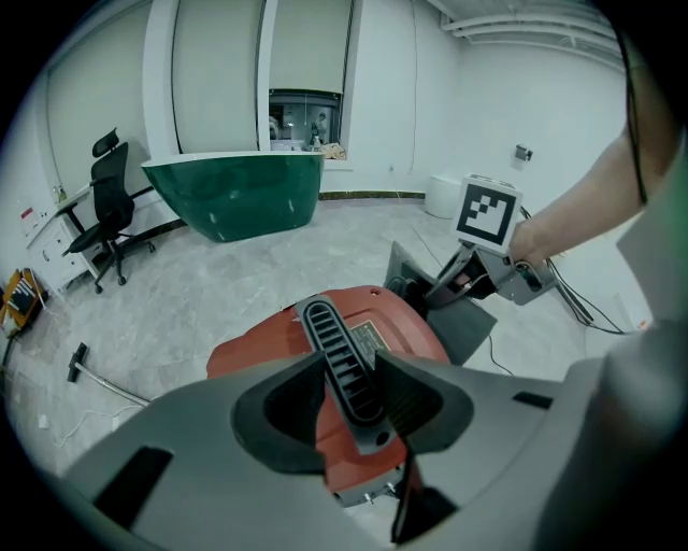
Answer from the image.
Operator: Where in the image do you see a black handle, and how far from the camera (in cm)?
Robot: (342, 362), 11 cm
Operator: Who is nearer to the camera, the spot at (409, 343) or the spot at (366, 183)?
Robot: The spot at (409, 343).
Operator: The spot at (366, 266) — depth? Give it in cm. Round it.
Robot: ~93 cm.
